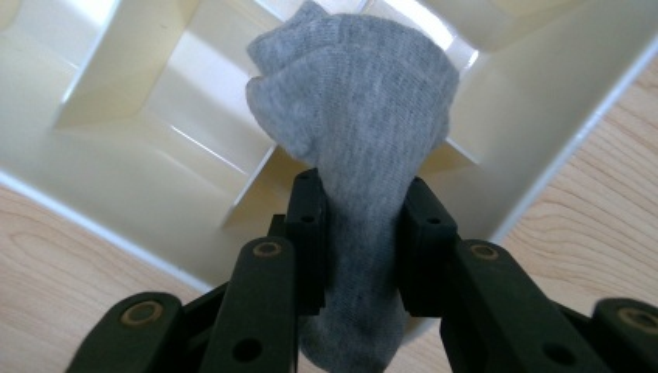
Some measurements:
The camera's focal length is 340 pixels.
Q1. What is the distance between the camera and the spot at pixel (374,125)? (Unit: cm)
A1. 8.1 cm

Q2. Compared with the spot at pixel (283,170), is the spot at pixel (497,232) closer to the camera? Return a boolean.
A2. true

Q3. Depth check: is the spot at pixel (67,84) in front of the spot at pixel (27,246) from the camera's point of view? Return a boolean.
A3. true

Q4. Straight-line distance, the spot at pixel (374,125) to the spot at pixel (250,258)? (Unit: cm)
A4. 4.2 cm

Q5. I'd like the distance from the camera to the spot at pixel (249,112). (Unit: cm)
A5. 14.7 cm

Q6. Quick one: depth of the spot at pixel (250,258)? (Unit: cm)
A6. 6.7 cm

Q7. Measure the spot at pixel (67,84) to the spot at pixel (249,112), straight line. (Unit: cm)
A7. 7.0 cm

